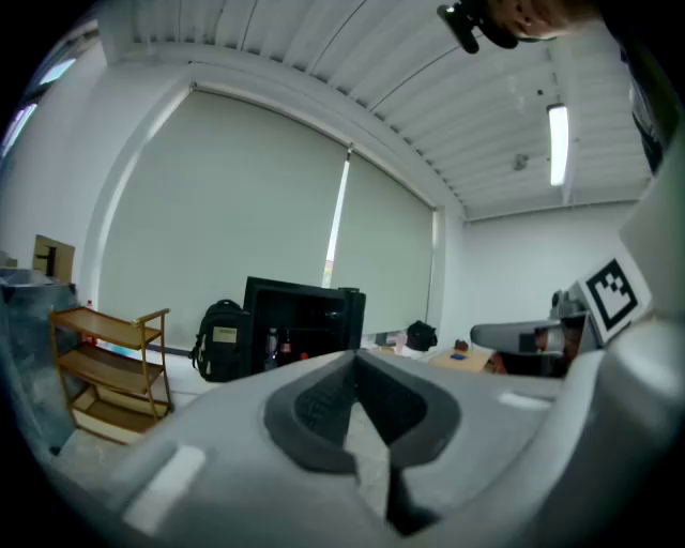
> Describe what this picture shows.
A fisheye view from a gripper shows a white-walled room with large pale roller blinds, a wooden shelf cart, a backpack, an open black cabinet or mini fridge holding bottles, and a cluttered table.
> Is the distance from the camera to the point at (459, 353) greater than the distance to the point at (245, 317)?
yes
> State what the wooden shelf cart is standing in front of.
The cart is standing in front of the wall and the large pale roller blind.
> Depth to the point at (419, 355), please. Use meters. Digits only.
1.92
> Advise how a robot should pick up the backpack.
Lift it by its top handle.
> For my depth test, please say which of the point at (373, 180) and the black backpack @ (219, 341) is the farther object.
point at (373, 180)
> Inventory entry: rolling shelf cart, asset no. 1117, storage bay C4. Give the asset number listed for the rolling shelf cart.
1117
